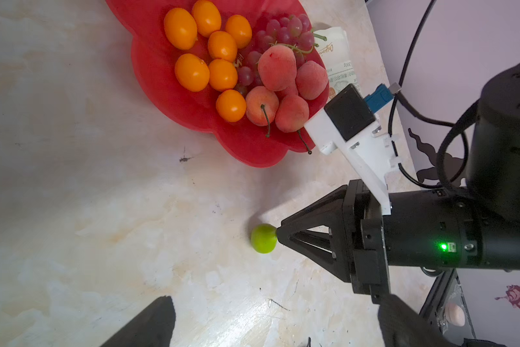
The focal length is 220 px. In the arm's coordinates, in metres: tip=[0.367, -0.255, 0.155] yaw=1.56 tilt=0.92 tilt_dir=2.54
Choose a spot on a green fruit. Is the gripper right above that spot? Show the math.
Green fruit: at (263, 239)
Going straight down, the gripper lands at: (184, 277)
Error right in the picture ≈ 0.073 m
Error up in the picture ≈ 0.033 m
Picture right, in the arm's axes = (cos(yaw), sin(yaw)) = (cos(1.56), sin(1.56)) = (0.011, 1.000)
Picture up, in the arm's axes = (-sin(yaw), cos(yaw)) = (-1.000, 0.011)
Move = error right * picture right + error up * picture up = 0.073 * (0.011, 1.000) + 0.033 * (-1.000, 0.011) = (-0.032, 0.073) m
Target = tip + move = (0.367, -0.255) + (-0.032, 0.073) = (0.335, -0.182) m
Distance to move = sqrt((-0.032)^2 + 0.073^2) = 0.080 m
Lined up (within 0.02 m)? 0.080 >= 0.02, so no
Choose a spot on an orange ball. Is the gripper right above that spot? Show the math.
Orange ball: at (220, 45)
Going straight down, the gripper lands at: (184, 277)
Error right in the picture ≈ 0.007 m
Error up in the picture ≈ 0.225 m
Picture right, in the arm's axes = (cos(yaw), sin(yaw)) = (cos(1.56), sin(1.56)) = (0.011, 1.000)
Picture up, in the arm's axes = (-sin(yaw), cos(yaw)) = (-1.000, 0.011)
Move = error right * picture right + error up * picture up = 0.007 * (0.011, 1.000) + 0.225 * (-1.000, 0.011) = (-0.225, 0.009) m
Target = tip + move = (0.367, -0.255) + (-0.225, 0.009) = (0.142, -0.246) m
Distance to move = sqrt((-0.225)^2 + 0.009^2) = 0.225 m
Lined up (within 0.02 m)? 0.225 >= 0.02, so no
